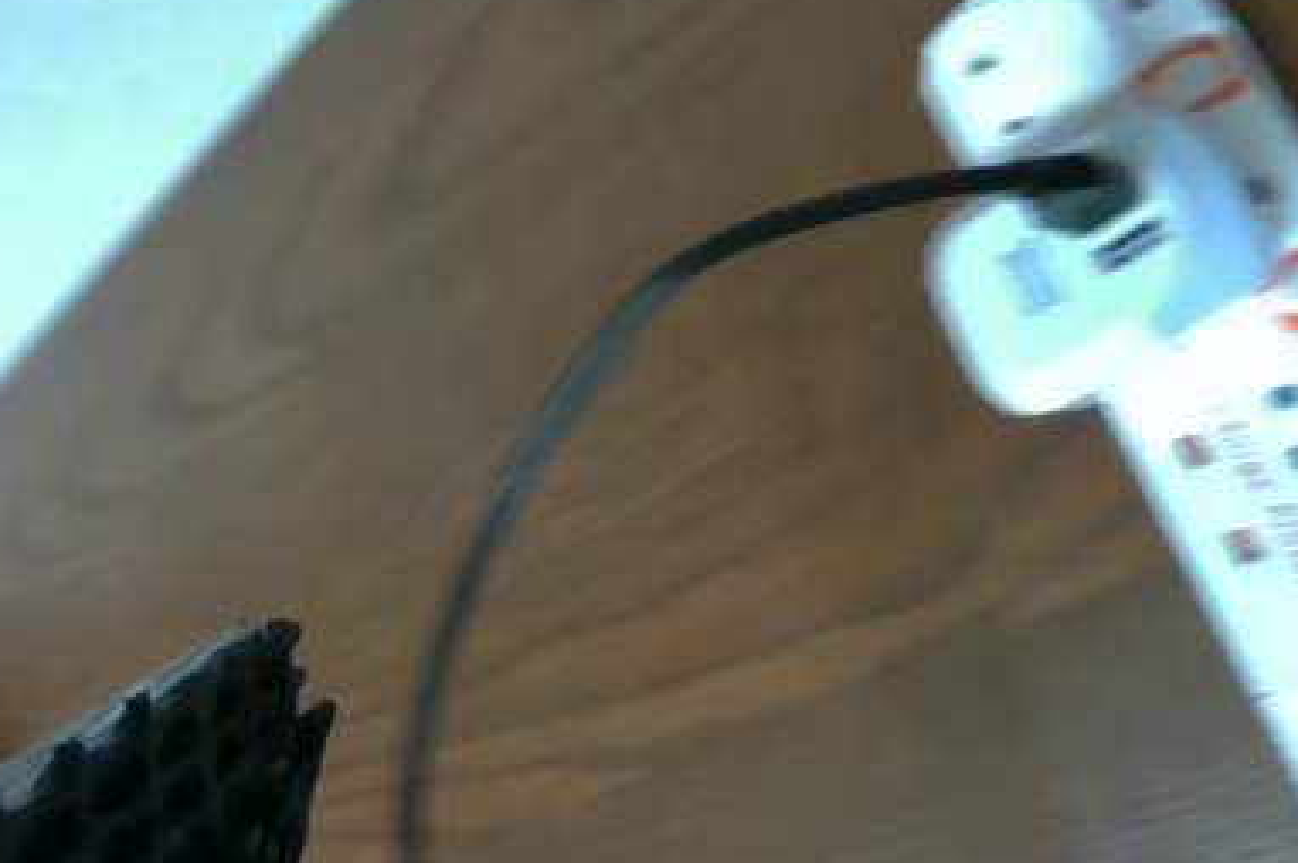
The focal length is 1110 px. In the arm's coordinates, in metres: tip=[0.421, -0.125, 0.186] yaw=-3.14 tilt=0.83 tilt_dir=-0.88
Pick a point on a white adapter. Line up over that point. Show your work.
White adapter: at (1218, 317)
Going straight down, the gripper lands at: (1268, 565)
Offset right in the picture ~ -0.007 m
Offset up in the picture ~ 0.053 m
Picture right, in the arm's axes = (cos(yaw), sin(yaw)) = (cos(-3.14), sin(-3.14)) = (-1.000, -0.002)
Picture up, in the arm's axes = (-sin(yaw), cos(yaw)) = (0.002, -1.000)
Move = offset right * picture right + offset up * picture up = -0.007 * (-1.000, -0.002) + 0.053 * (0.002, -1.000) = (0.007, -0.053) m
New position = tip + move = (0.421, -0.125) + (0.007, -0.053) = (0.428, -0.178) m
Distance to move = sqrt(0.007**2 + (-0.053)**2) = 0.053 m
Lined up before the move (within 0.02 m)? 0.053 >= 0.02, so no
